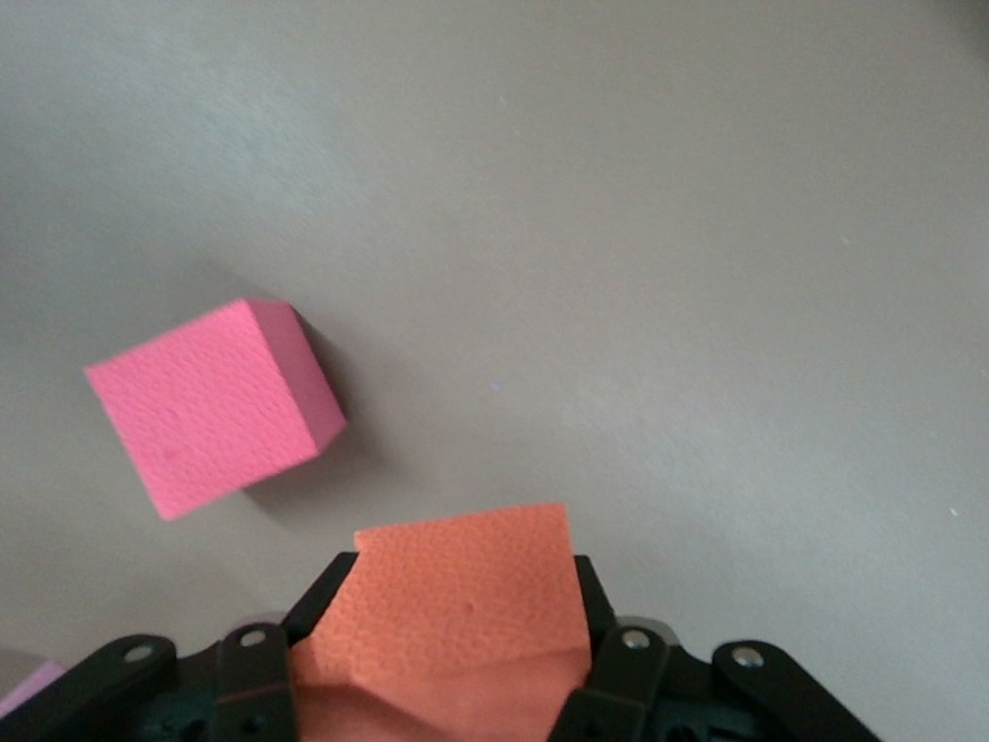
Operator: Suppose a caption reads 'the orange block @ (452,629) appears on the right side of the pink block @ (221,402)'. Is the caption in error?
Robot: No
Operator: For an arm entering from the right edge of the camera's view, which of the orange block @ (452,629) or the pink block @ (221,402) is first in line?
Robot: The orange block
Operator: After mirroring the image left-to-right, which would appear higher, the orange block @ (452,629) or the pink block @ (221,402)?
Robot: The pink block
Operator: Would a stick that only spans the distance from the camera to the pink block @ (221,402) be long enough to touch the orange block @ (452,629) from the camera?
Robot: Yes
